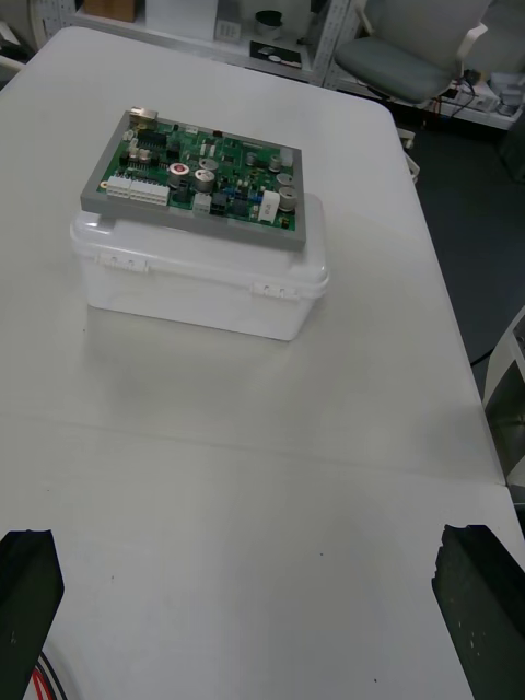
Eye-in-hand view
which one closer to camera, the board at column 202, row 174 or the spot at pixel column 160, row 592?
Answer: the spot at pixel column 160, row 592
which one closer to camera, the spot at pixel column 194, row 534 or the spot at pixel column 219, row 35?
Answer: the spot at pixel column 194, row 534
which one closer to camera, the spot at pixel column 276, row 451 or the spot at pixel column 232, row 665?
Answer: the spot at pixel column 232, row 665
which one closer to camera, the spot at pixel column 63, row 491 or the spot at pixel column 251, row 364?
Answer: the spot at pixel column 63, row 491
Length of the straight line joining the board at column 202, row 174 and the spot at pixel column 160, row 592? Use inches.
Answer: around 13.5 inches
